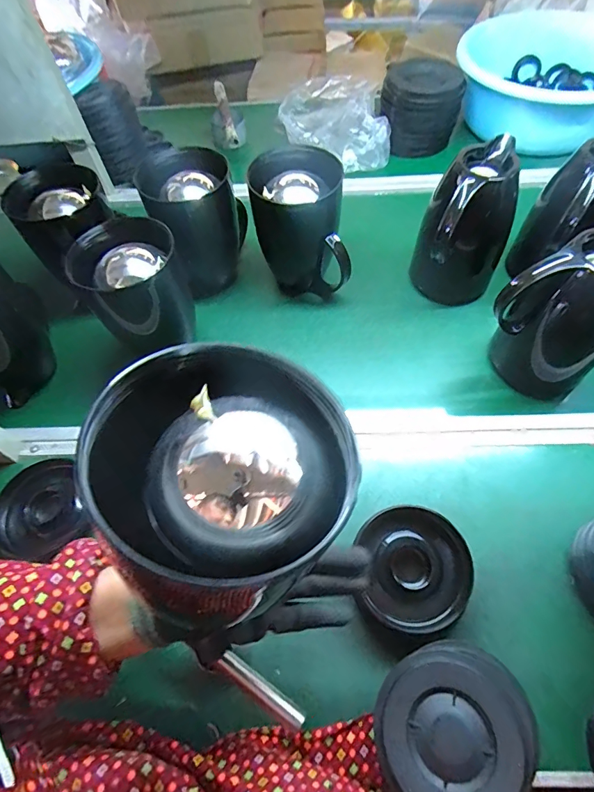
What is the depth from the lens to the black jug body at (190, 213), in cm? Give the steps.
Edges: (168, 148), (227, 289)
Real size parallel to the image plane ≈ 23.5 cm
Size in the image = sqrt((227 - 168)^2 + (289 - 148)^2) = 153 px
Focal length ≈ 420 px
Distance from the camera = focal length * real size / size in the image = 420 * 23.5 / 153 = 64.5 cm
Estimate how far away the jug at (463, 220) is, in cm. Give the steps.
Edges: (507, 133), (440, 305)
Real size parallel to the image plane ≈ 26.7 cm
Size in the image = sqrt((507 - 440)^2 + (305 - 133)^2) = 185 px
Distance from the camera = focal length * real size / size in the image = 420 * 26.7 / 185 = 60.6 cm
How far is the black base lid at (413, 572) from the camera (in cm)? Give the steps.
Edges: (413, 506), (413, 638)
Real size parallel to the image plane ≈ 14.0 cm
Size in the image = 638 - 506 = 132 px
Distance from the camera = focal length * real size / size in the image = 420 * 14.0 / 132 = 44.5 cm
